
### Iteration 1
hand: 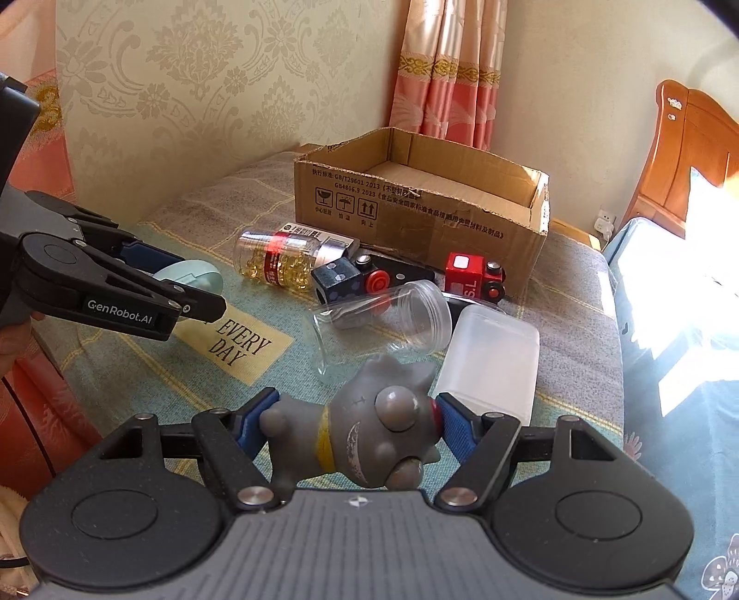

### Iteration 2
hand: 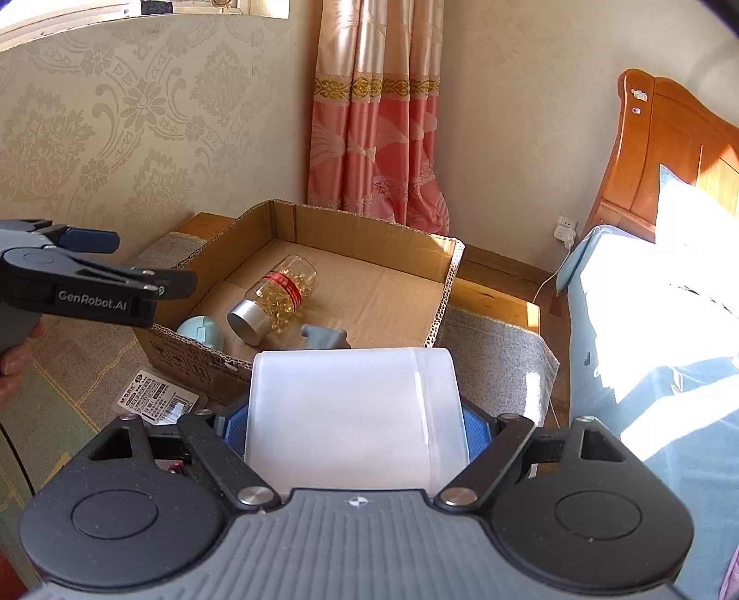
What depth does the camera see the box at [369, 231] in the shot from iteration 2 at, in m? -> 0.405m
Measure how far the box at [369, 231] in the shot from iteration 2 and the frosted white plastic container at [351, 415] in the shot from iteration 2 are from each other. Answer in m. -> 0.331m
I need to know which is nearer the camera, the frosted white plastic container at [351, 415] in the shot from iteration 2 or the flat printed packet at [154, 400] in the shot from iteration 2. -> The frosted white plastic container
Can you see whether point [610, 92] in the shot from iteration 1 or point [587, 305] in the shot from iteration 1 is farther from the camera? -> Point [610, 92] in the shot from iteration 1
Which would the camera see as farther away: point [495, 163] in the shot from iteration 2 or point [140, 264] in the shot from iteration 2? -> Point [495, 163] in the shot from iteration 2
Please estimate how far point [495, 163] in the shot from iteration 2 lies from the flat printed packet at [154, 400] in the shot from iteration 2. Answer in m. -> 1.338m
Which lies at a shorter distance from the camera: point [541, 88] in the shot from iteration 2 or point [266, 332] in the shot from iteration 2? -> Point [266, 332] in the shot from iteration 2
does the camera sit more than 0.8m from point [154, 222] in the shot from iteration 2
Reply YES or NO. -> NO
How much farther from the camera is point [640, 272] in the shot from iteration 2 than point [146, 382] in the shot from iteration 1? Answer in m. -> 0.518m
